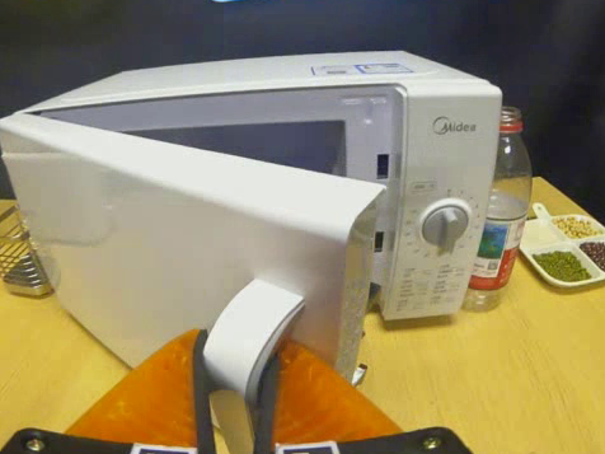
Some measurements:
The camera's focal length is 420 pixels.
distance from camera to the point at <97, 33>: 54.4 cm
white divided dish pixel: <577, 248>
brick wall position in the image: no brick wall visible
